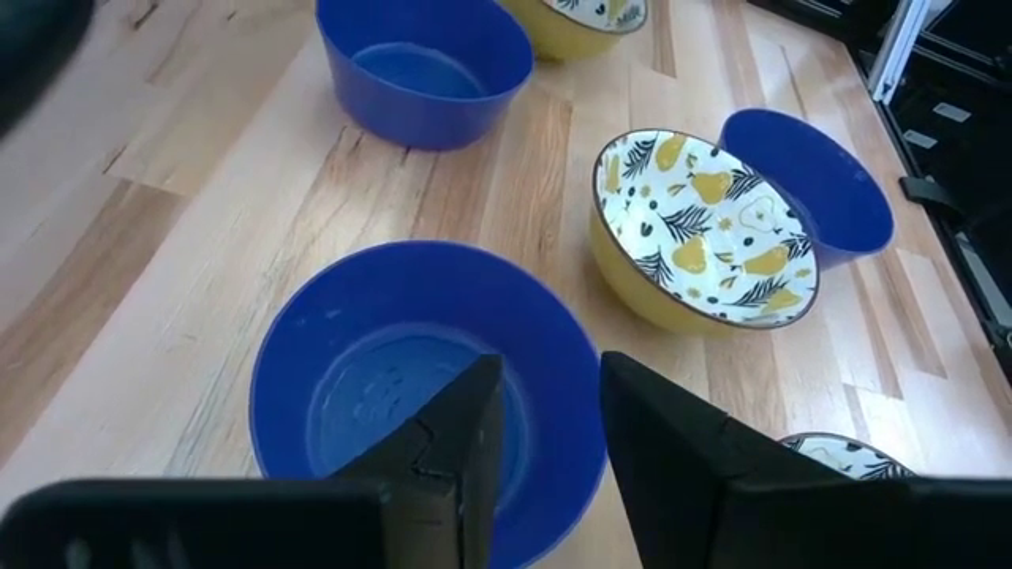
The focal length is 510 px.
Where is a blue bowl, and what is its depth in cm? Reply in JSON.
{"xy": [430, 56], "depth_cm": 34.1}
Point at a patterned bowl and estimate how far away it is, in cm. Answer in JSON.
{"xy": [701, 244], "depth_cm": 29.9}
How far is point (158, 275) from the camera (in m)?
0.21
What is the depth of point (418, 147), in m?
0.30
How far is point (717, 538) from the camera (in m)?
0.06
